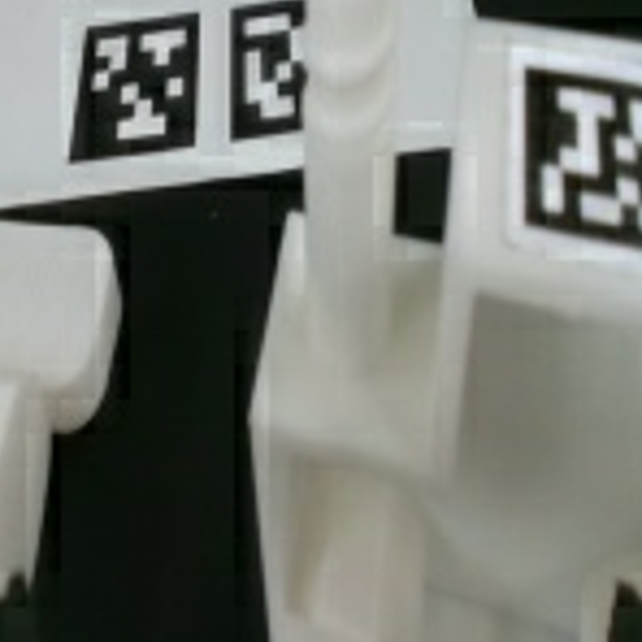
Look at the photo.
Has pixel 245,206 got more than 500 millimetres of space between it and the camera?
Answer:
no
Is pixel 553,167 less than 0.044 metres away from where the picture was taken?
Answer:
no
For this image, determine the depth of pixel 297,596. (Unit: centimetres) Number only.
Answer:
14.8
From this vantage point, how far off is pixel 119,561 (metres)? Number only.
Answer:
0.188
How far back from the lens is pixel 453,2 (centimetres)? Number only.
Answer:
28.0
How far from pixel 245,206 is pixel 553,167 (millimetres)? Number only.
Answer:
151
